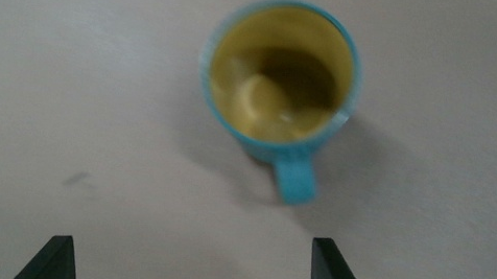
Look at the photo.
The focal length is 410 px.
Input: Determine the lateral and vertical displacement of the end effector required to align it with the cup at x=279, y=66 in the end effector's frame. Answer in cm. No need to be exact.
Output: 5 cm to the right, then 8 cm up.
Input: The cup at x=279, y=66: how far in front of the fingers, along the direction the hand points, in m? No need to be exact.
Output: Roughly 0.14 m.
